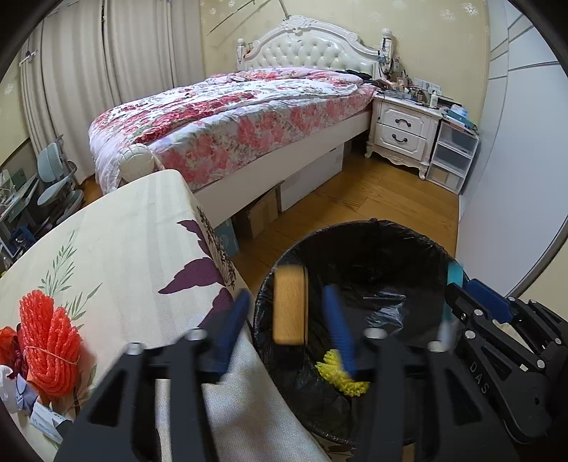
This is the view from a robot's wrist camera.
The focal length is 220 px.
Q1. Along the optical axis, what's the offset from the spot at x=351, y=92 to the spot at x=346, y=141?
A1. 0.353 meters

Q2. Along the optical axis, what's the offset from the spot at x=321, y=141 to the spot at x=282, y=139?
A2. -0.242 meters

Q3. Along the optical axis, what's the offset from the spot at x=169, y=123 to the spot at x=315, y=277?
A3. -0.200 meters

